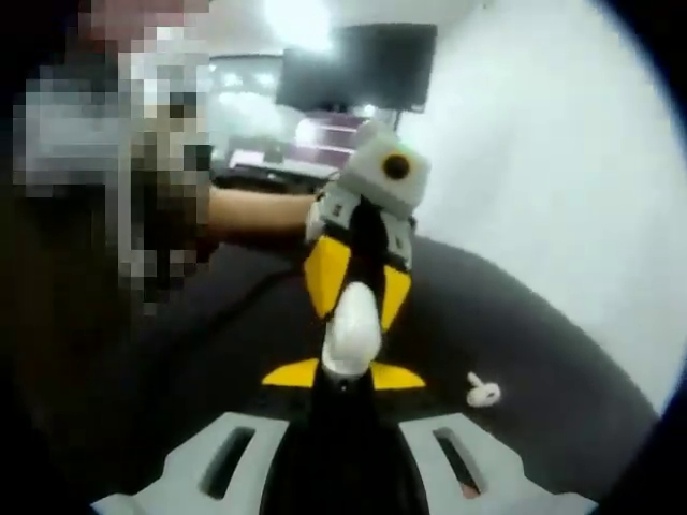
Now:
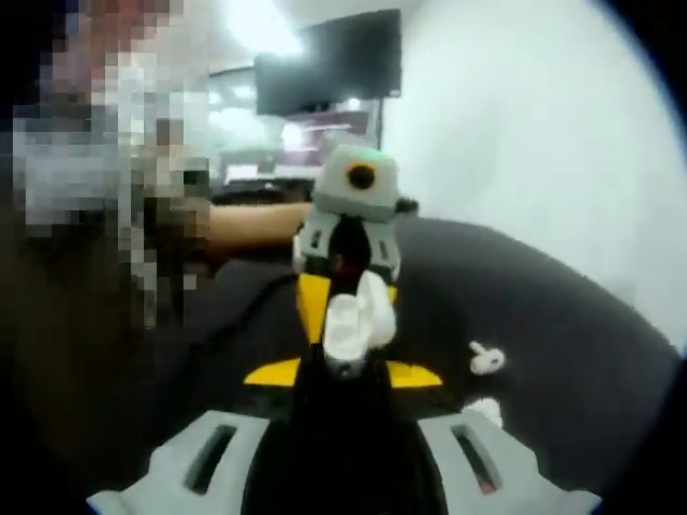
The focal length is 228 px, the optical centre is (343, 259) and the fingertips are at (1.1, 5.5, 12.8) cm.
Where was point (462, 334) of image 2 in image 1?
[461, 366]
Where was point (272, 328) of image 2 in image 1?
[265, 326]
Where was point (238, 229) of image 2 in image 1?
[240, 212]
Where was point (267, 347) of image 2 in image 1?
[262, 348]
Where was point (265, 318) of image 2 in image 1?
[261, 315]
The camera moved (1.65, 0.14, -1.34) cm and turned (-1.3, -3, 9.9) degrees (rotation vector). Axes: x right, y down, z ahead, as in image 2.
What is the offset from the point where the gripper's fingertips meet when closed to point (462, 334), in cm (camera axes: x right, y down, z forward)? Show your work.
Match in image 1: (461, 366)
Lens distortion: too large to triangulate
Depth ≈ 15.4 cm
Right of the camera ≈ 9.3 cm
Down from the camera ≈ 5.9 cm
Offset = (right, down, depth) − fingertips = (9.3, 5.9, 15.4) − (1.1, 5.5, 12.8) = (8.2, 0.4, 2.6) cm
Between the fingers? no
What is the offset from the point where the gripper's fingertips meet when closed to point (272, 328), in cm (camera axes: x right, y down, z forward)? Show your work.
Match in image 1: (265, 326)
Lens distortion: too large to triangulate
Depth ≈ 15.6 cm
Right of the camera ≈ -5.3 cm
Down from the camera ≈ 5.1 cm
Offset = (right, down, depth) − fingertips = (-5.3, 5.1, 15.6) − (1.1, 5.5, 12.8) = (-6.4, -0.4, 2.8) cm
Between the fingers? no
